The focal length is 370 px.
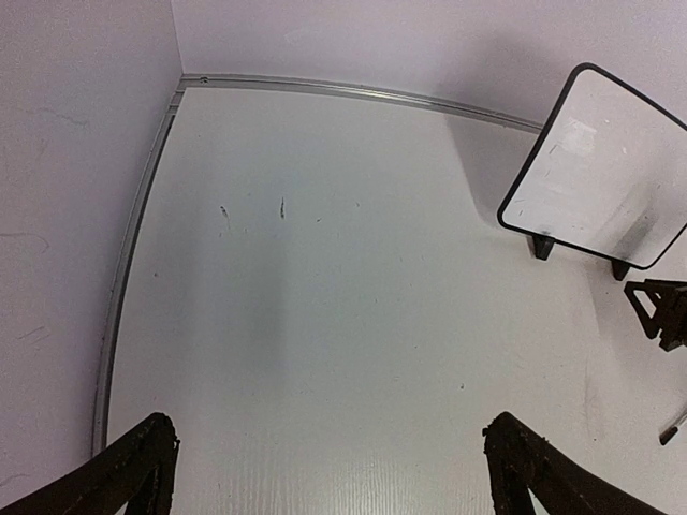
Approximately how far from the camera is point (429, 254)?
1.276 feet

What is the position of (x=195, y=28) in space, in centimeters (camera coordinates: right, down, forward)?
(-18.8, -30.3, 41.0)

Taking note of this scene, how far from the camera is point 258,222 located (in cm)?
37.7

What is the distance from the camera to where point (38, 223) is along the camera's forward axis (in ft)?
0.685

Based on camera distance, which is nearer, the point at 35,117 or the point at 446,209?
the point at 35,117

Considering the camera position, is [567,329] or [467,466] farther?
[567,329]

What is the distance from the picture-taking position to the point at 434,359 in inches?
13.44

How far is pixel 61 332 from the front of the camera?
243 mm

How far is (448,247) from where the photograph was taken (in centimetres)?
39.6

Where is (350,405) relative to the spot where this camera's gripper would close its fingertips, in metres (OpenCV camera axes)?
(0.014, 0.089, 0.220)

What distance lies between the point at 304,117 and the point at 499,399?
40.5cm

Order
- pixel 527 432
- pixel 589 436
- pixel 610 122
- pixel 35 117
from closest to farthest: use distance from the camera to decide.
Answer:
pixel 527 432 → pixel 35 117 → pixel 610 122 → pixel 589 436

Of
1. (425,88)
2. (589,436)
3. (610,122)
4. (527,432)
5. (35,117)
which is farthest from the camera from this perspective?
(425,88)

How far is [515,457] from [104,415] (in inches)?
13.84

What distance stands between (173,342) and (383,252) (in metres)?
0.230

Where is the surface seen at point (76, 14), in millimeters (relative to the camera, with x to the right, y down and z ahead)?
(-206, -189, 199)

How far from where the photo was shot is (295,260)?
36.6cm

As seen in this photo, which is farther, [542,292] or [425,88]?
[425,88]

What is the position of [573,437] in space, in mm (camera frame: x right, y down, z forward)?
(274, 213, 319)

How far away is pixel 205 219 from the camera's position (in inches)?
14.61

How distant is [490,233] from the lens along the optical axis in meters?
0.413

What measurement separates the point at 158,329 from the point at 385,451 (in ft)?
0.793

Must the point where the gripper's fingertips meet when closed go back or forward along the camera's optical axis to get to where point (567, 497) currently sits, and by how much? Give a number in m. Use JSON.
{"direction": "back", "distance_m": 0.042}

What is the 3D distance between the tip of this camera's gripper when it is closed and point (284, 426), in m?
0.234

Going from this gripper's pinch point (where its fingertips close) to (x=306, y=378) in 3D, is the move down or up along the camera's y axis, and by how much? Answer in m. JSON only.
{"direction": "down", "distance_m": 0.064}

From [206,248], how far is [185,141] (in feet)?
0.500

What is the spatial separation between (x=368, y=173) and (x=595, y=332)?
35.5cm
